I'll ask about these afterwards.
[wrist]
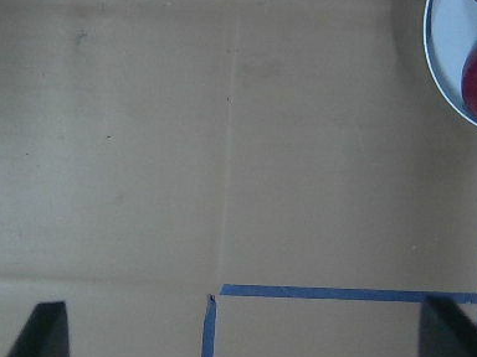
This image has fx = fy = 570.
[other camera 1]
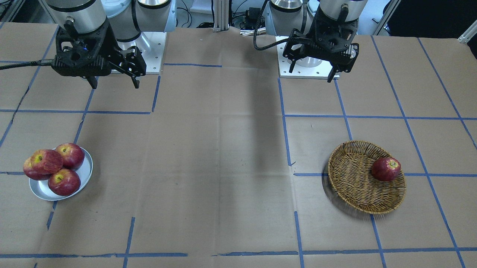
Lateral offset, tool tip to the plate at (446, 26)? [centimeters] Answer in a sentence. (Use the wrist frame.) It comes to 18 cm right.
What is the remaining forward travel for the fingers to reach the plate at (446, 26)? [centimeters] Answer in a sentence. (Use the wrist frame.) It's 30 cm.
